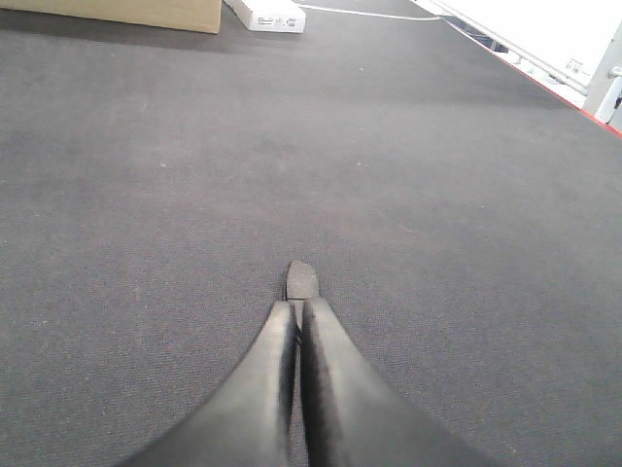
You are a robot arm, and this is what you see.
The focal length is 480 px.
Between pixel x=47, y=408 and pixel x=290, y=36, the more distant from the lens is pixel x=290, y=36.
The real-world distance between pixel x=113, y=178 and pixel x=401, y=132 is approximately 39.3 cm.
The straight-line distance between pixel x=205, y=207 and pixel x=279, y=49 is 67.4 cm.
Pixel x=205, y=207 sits 47.1 cm from the camera.
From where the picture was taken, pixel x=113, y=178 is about 57.5 cm away.
